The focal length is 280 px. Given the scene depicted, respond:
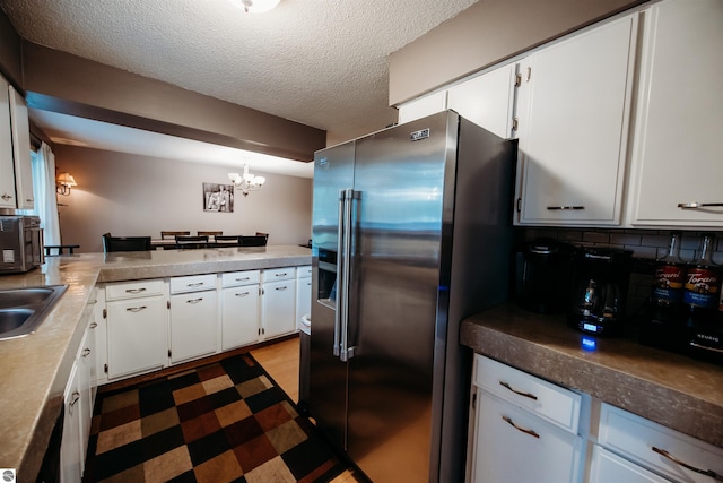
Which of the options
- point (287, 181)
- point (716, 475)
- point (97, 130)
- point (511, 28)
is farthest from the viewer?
point (287, 181)

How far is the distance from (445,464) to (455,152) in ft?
4.21

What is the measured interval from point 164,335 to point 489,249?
2.57 metres

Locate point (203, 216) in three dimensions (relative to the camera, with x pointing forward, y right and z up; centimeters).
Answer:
(643, -367, 58)

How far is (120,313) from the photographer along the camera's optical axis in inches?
82.6

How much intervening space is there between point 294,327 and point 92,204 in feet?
16.9

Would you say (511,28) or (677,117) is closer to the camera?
(677,117)

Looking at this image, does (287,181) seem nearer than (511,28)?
No

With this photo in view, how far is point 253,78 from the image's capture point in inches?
84.3

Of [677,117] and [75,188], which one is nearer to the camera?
[677,117]

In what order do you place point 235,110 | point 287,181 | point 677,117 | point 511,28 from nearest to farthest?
point 677,117 < point 511,28 < point 235,110 < point 287,181

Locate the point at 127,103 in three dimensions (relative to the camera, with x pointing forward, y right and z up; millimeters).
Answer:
(2111, -1792, 1054)

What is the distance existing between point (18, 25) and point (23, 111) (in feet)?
1.69

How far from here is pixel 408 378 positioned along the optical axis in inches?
46.4

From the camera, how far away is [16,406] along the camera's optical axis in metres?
0.61

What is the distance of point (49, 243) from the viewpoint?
4184 millimetres

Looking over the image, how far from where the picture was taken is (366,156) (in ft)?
4.39

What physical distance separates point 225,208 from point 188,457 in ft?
19.7

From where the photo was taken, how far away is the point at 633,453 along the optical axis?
2.67ft

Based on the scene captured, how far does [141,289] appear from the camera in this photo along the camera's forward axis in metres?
2.18

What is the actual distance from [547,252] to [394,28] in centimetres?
145

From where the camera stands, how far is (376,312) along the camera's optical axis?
4.28 feet

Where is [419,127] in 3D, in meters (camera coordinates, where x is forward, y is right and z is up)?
(1.12, 0.24, 0.46)
